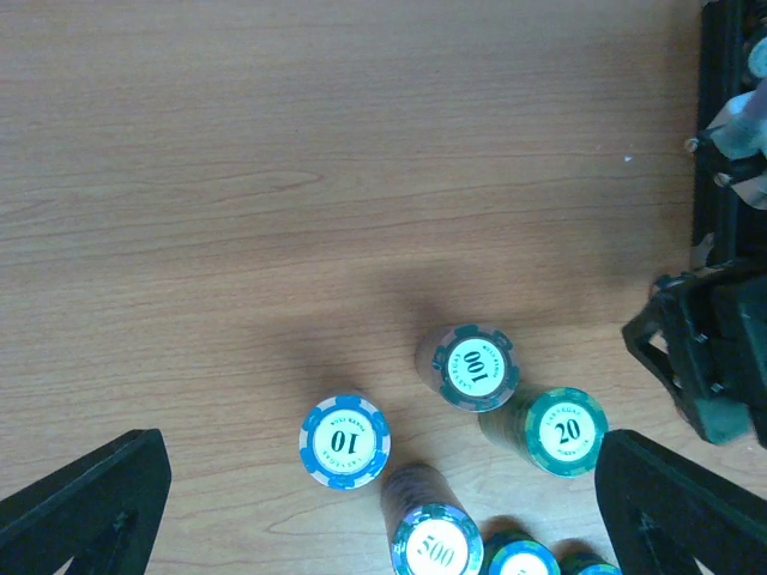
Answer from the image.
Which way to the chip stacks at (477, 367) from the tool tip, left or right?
right
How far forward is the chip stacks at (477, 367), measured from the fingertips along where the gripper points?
about 10.5 centimeters
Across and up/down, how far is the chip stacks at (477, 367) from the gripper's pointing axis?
right: 4.3 centimeters, then down: 4.9 centimeters
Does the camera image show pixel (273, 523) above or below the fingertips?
below
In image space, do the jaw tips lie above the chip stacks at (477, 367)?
no
